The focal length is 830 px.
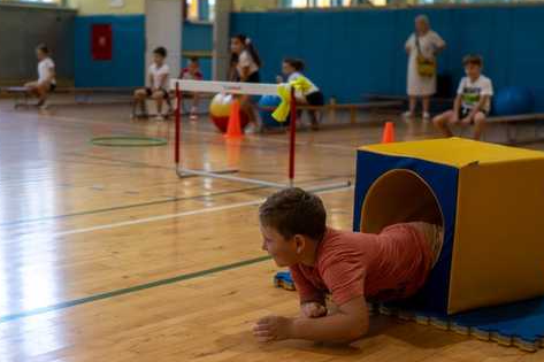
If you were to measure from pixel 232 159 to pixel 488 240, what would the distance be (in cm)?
562

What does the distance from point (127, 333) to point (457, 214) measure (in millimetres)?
1383

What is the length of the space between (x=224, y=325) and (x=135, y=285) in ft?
2.36

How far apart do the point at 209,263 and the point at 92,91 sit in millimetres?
13349

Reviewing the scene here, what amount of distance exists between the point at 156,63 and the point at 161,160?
560cm

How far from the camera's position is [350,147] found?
10.3m

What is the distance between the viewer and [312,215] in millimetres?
3040

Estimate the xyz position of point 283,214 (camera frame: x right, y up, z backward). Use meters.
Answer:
(0.04, -0.12, -3.02)

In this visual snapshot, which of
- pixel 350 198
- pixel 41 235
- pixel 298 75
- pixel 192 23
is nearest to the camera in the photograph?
pixel 41 235

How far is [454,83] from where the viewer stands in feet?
51.9

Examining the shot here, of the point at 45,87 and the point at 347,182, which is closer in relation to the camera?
the point at 347,182

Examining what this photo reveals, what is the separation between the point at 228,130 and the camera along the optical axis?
11.4m

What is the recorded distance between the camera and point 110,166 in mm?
8110

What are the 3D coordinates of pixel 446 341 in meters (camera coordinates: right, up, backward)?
(0.69, -0.63, -3.23)

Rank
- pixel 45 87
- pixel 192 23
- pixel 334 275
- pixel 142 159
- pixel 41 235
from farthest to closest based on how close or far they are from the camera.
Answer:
pixel 192 23
pixel 45 87
pixel 142 159
pixel 41 235
pixel 334 275

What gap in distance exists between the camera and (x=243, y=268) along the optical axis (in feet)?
14.1

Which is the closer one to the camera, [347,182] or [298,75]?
[347,182]

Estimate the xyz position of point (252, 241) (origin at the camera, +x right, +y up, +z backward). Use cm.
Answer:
(-12, -36, -493)

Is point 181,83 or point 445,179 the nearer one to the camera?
point 445,179

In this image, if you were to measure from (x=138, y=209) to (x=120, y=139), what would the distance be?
4852mm

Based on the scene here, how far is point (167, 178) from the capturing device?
7.34 metres

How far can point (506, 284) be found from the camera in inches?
140

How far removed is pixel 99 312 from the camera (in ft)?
11.4
